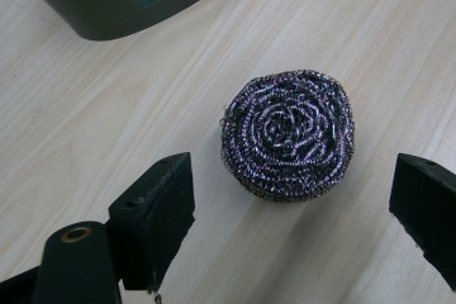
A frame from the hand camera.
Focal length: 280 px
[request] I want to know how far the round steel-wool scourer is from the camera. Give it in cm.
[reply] 10.7 centimetres
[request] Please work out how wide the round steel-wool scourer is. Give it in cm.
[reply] 5.3 centimetres
